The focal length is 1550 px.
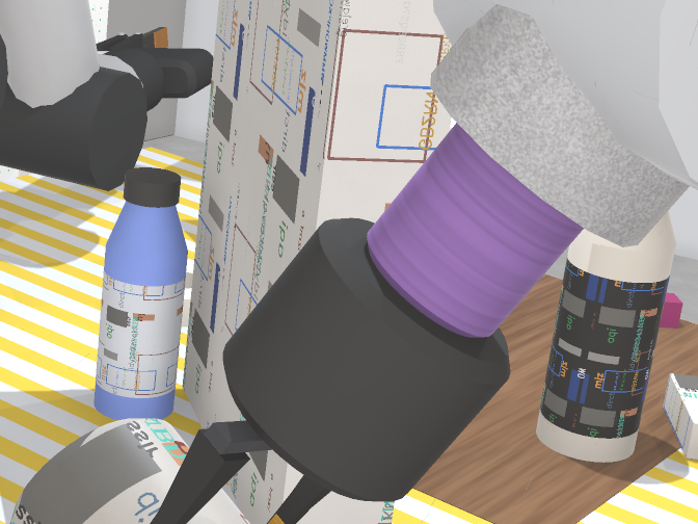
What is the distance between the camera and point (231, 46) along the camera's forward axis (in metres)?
0.802

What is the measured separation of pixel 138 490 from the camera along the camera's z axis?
20.77 inches

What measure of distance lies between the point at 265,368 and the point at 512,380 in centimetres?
50.8

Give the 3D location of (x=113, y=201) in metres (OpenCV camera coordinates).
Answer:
(-0.185, -0.048, 1.217)

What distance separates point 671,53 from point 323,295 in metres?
0.136

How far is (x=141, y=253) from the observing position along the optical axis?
0.822m

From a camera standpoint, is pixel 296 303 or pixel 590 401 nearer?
pixel 296 303

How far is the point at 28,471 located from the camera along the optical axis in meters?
0.786

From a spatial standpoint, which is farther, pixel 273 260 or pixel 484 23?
pixel 273 260

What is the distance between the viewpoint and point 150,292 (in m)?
0.828

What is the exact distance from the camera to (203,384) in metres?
0.853

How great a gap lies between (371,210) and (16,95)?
43.7 centimetres

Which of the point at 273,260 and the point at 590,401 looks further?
the point at 590,401

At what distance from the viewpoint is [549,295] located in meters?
1.132

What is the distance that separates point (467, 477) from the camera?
83.9cm

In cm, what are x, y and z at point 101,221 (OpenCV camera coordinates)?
(-18.7, -3.0, 116.6)

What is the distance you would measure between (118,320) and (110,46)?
1.600ft
